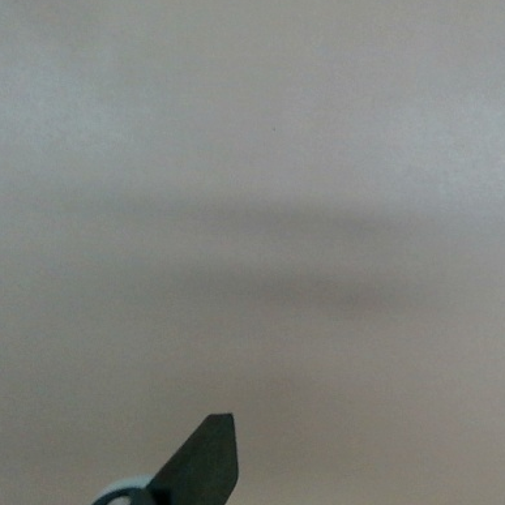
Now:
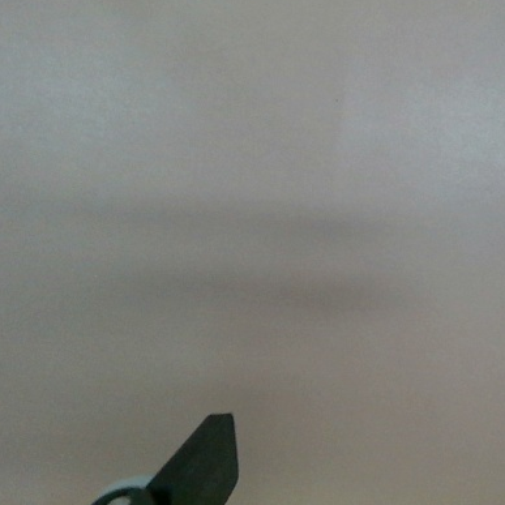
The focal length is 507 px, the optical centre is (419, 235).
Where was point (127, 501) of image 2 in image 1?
on the gripper
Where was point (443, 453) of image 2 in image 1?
[381, 490]
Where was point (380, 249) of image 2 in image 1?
[316, 280]
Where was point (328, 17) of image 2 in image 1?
[264, 44]
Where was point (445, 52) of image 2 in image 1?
[384, 81]
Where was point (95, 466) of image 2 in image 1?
[21, 499]
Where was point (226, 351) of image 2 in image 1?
[159, 381]
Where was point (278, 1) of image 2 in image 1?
[214, 27]
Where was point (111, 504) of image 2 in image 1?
on the gripper
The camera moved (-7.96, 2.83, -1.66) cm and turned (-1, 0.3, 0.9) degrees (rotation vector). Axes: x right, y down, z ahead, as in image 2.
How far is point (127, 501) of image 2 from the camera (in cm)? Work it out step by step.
Match in image 1: it moves with the camera, so can't triangulate
Estimated depth ~ 10.6 cm
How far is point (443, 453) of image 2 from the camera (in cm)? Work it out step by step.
Match in image 1: (381, 490)
Lens distortion: small
Corrected for the turn = (381, 490) rotated by (1, -0.3, -0.9) degrees = (383, 480)
Disparity in x = 383 - 443 = -60 px
Pixels from centre = 383 - 419 = -36 px
Depth = (focal length * move right - pixels from centre * move ahead) / disparity = (507 * (-7.96) - (-36) * (-1.66)) / (-60) = (-4035.72 - 59.76) / (-60) = -4095.48 / (-60) = 68.3 cm
